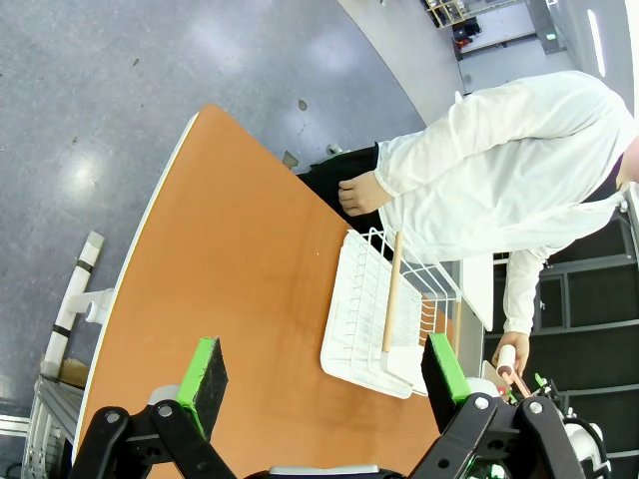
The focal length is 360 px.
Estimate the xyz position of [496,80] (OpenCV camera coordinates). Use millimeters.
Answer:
(2639, -2448, 4554)

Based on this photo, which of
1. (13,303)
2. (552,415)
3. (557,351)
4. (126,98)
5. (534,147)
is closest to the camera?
(552,415)

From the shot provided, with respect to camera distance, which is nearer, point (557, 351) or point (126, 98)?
point (126, 98)

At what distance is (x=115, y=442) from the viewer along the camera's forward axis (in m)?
0.077

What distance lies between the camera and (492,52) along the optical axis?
471.1 cm

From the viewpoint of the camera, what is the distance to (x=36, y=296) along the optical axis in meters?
0.801

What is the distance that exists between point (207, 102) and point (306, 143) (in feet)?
2.131

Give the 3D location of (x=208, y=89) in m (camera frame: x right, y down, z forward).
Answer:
(-0.474, -0.664, 1.401)

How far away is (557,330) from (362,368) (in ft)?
10.936

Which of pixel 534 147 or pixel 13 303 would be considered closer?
pixel 534 147

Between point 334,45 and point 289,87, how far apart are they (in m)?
0.797

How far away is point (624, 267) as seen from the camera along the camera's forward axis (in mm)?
2793

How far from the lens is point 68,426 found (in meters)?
0.399

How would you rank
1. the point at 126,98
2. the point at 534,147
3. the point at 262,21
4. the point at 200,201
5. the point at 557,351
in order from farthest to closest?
the point at 557,351, the point at 262,21, the point at 126,98, the point at 534,147, the point at 200,201

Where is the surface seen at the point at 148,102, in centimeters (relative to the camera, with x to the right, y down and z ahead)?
(-63.1, -52.7, 116.5)

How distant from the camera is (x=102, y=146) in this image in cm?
101.4

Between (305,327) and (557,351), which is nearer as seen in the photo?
(305,327)

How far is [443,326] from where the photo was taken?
3.943 ft

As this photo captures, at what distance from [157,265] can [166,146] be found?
0.953 m

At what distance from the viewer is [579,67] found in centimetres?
363.3

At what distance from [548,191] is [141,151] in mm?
1222

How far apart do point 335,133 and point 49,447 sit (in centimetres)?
209.6

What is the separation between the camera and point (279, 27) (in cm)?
184.7
